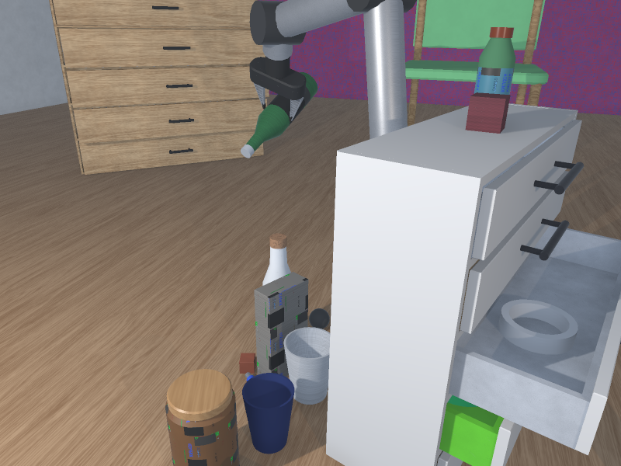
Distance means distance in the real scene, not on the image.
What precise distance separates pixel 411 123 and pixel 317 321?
1145 millimetres

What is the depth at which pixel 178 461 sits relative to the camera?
61.1 centimetres

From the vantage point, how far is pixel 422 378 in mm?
547

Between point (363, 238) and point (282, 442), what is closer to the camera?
point (363, 238)

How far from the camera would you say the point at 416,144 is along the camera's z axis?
1.831 feet

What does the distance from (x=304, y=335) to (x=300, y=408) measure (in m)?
0.117

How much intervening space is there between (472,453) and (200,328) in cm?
59.4

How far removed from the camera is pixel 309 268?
123.0 centimetres

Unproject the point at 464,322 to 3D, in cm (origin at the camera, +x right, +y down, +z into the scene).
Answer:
(16.5, 9.6, 50.9)

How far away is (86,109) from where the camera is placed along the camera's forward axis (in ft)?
5.857

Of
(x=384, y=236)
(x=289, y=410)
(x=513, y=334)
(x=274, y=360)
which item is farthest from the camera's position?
(x=274, y=360)

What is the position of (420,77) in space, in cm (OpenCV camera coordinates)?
(32.7, -46.4, 142.0)

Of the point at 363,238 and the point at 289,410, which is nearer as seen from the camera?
the point at 363,238

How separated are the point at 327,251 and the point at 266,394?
25.23 inches

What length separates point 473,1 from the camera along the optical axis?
164.8cm

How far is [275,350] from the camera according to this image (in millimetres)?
807

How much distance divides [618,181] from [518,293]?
1.565 m

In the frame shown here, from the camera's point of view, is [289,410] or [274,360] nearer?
[289,410]

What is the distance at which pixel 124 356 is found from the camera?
897 millimetres

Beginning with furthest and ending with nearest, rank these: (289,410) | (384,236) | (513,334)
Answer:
(289,410), (513,334), (384,236)

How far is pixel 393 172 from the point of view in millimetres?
485

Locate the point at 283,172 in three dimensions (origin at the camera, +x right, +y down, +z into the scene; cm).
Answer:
(-11.3, -25.5, 201.6)

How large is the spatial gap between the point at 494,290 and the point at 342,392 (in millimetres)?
239
